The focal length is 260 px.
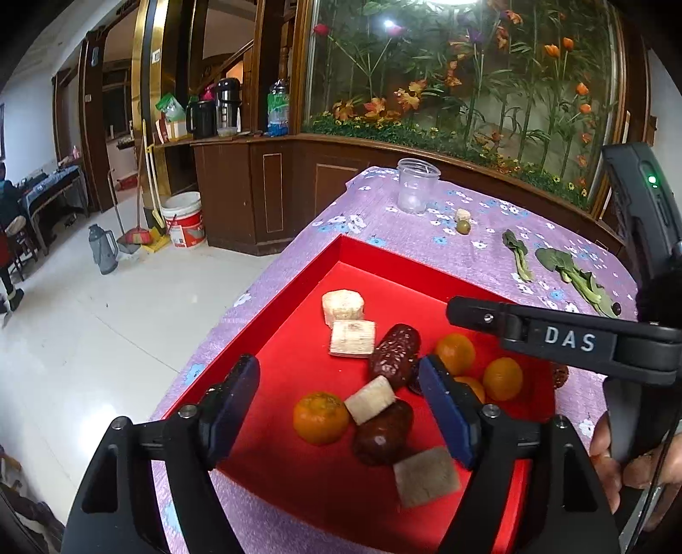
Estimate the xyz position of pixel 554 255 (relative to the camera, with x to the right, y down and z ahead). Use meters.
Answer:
(0.409, -0.060, 0.374)

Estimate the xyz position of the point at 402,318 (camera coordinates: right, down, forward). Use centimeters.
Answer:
(5.7, 2.8, 23.5)

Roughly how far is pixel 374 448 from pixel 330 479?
0.04m

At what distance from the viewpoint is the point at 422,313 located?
0.24 m

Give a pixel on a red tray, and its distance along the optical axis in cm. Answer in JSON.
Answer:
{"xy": [299, 298], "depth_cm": 22.5}

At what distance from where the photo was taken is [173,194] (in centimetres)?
160.0

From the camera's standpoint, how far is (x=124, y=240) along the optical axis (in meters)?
1.54

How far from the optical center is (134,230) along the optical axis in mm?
1593

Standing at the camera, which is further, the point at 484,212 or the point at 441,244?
the point at 484,212

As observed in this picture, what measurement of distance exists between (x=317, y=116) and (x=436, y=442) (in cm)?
149.4

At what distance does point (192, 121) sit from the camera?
3.557ft

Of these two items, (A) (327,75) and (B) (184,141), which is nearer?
(A) (327,75)

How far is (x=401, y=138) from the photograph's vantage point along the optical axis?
1152mm

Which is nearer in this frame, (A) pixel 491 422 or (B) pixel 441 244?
(A) pixel 491 422

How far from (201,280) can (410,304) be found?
57.32 inches

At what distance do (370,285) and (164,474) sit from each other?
24.6 centimetres

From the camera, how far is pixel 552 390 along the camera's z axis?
0.14 metres

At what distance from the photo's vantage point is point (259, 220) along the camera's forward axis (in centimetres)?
146.9
